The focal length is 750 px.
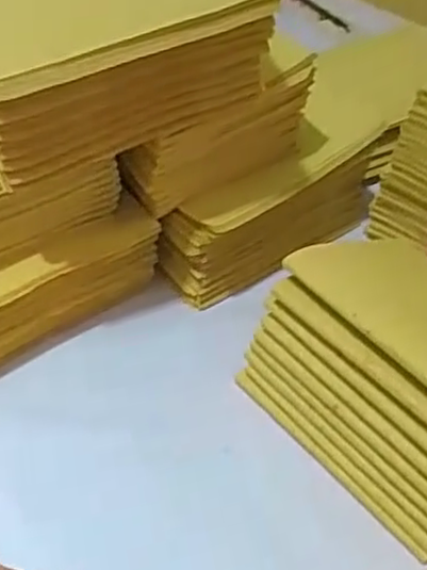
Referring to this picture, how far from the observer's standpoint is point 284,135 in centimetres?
50.7

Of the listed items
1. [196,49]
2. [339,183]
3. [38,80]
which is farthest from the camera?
[339,183]

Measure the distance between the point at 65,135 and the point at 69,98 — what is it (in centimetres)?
2.6

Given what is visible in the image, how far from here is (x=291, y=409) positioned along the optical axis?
1.531ft

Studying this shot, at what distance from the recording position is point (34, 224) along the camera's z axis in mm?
456

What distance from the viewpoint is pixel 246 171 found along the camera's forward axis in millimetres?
516

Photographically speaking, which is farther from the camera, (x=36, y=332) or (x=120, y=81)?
(x=36, y=332)

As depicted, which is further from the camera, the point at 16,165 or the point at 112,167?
the point at 112,167

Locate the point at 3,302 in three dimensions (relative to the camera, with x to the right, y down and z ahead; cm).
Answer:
(-12.7, 1.0, 44.6)

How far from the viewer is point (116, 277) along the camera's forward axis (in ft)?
1.66

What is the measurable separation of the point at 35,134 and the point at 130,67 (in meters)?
0.06

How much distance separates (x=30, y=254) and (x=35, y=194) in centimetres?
4.7

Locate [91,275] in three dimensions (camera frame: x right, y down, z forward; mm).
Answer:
(-80, -6, 486)

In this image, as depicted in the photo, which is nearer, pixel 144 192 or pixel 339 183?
pixel 144 192

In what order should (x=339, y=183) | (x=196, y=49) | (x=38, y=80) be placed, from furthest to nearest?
(x=339, y=183), (x=196, y=49), (x=38, y=80)

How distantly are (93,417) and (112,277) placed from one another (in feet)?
0.32

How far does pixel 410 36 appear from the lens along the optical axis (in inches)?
27.58

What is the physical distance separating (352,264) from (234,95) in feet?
0.41

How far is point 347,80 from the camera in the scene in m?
0.74

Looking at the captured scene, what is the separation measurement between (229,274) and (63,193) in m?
0.14

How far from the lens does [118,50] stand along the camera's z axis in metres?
0.37

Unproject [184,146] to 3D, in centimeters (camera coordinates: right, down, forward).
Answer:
(-1.8, -8.4, 46.0)

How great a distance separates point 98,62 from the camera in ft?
1.21
